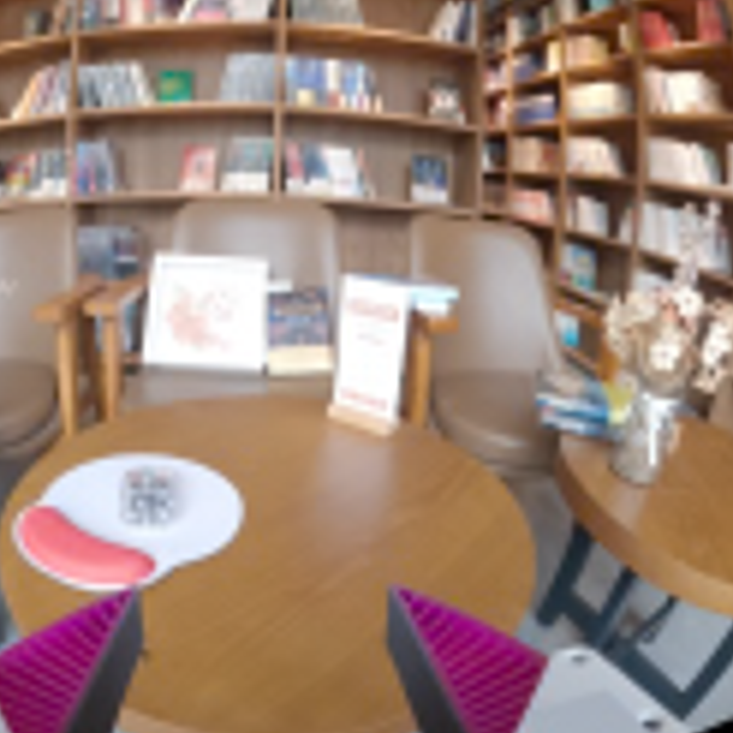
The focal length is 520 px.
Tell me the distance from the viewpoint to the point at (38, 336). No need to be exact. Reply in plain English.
The point at (38, 336) sits about 1.2 m away.
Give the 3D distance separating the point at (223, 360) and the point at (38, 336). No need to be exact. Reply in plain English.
Roughly 0.5 m in a straight line.
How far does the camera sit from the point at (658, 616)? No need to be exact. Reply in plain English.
About 0.9 m from the camera.
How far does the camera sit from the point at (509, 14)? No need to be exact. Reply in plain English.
I'd estimate 3.4 m.
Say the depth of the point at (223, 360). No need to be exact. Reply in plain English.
Close to 1.2 m.
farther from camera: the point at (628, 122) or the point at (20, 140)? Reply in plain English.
The point at (628, 122) sits farther back.
